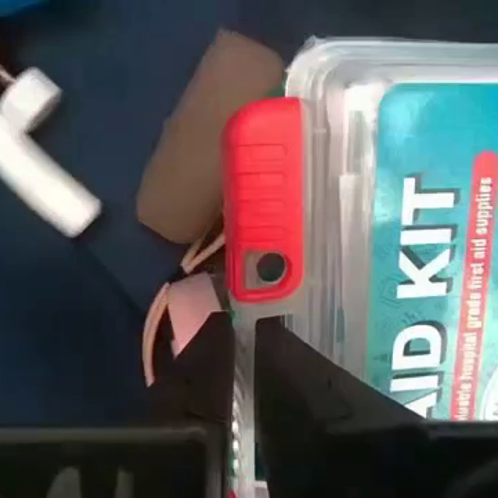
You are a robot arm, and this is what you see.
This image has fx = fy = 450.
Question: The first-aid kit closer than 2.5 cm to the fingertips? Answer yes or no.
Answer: No

